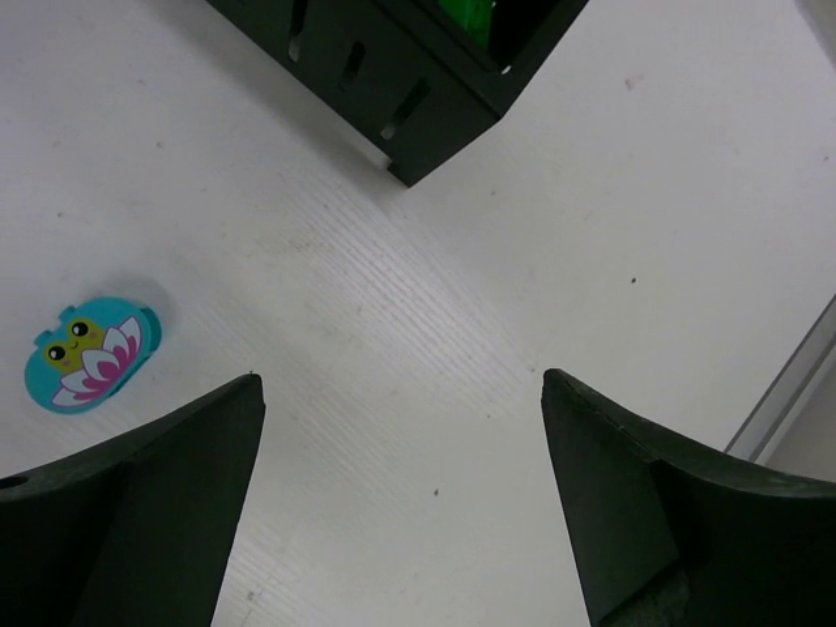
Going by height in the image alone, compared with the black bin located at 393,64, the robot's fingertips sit lower.
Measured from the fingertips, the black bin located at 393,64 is 14.4 centimetres away.
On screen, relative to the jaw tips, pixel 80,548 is lower.
